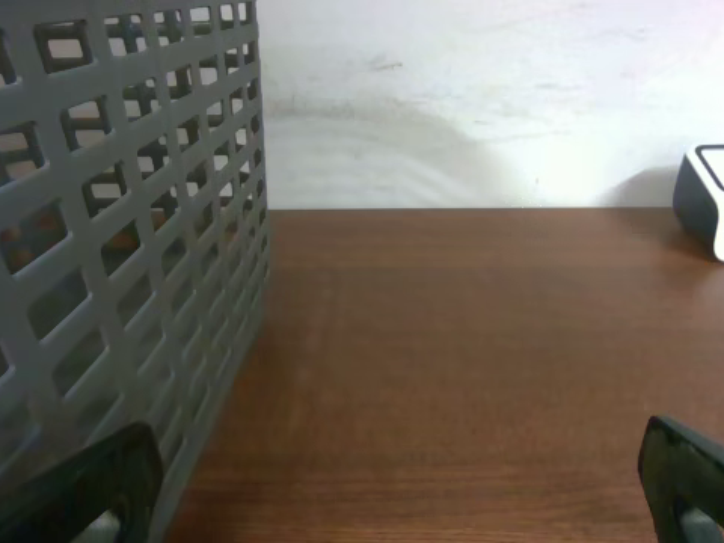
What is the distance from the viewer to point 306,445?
30.9 cm

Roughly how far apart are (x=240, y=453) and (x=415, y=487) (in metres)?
0.11

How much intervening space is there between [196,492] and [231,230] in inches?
6.17

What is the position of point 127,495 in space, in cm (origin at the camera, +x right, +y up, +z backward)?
(-4.0, -3.9, -8.8)

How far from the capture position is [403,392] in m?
0.34

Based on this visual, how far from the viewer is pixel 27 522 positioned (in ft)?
0.22

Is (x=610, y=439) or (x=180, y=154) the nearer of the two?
(x=180, y=154)

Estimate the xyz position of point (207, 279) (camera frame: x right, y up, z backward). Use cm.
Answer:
(-8.4, -0.5, -27.7)

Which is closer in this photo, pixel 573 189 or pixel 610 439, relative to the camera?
pixel 610 439

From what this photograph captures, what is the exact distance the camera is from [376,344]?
0.39 m

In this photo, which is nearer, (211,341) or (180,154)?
(180,154)

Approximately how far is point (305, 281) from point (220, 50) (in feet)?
0.80

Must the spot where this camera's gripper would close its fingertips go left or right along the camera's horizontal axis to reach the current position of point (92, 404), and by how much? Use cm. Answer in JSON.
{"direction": "left", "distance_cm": 10.2}

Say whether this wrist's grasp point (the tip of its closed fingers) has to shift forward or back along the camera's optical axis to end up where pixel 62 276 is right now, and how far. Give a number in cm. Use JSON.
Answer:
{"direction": "forward", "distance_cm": 6.6}

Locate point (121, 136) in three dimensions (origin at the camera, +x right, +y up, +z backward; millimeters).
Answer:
(-89, 50, -189)

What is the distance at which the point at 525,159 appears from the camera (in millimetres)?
584

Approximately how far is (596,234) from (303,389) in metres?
0.37

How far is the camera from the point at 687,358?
1.139 feet

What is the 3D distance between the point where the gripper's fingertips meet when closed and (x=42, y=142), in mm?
135

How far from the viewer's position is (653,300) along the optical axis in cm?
41.3

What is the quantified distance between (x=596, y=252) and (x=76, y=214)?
0.47 m

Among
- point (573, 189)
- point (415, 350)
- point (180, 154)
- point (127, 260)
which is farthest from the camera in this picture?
point (573, 189)

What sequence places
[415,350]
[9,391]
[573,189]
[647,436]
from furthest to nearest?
1. [573,189]
2. [415,350]
3. [9,391]
4. [647,436]

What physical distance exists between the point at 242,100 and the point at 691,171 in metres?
0.46

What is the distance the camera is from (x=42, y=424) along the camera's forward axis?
6.15 inches

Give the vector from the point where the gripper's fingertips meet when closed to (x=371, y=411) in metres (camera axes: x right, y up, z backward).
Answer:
(0.000, -0.060, -0.235)

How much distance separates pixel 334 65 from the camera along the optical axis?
55.9 cm
